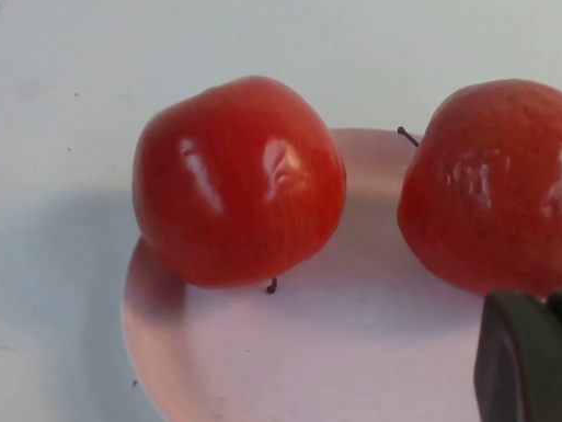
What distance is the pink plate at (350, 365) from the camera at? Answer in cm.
24.6 cm

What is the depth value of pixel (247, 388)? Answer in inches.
9.5 in

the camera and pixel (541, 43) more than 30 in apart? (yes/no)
no

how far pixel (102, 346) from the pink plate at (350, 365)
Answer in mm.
95 mm

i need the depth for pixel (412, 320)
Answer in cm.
25.9 cm

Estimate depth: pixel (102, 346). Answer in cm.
25.6 cm

